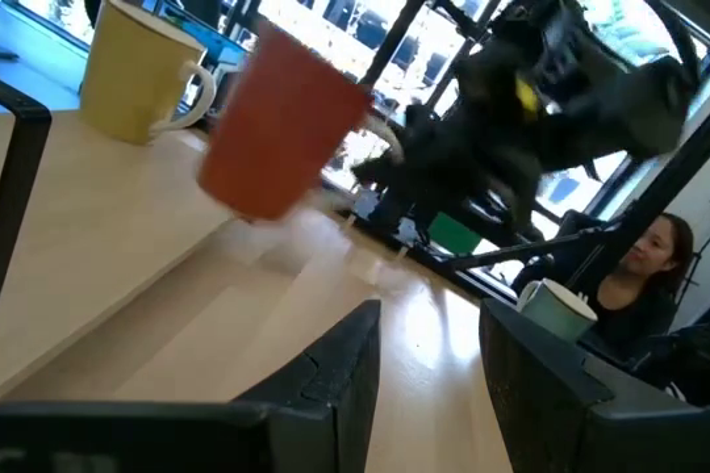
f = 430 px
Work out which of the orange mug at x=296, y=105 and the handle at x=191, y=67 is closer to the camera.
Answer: the orange mug
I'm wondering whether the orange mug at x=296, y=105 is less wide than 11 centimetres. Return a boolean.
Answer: true
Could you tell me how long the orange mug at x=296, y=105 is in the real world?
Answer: 12.1 centimetres
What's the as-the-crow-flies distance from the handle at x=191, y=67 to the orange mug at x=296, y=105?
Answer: 20.9 centimetres
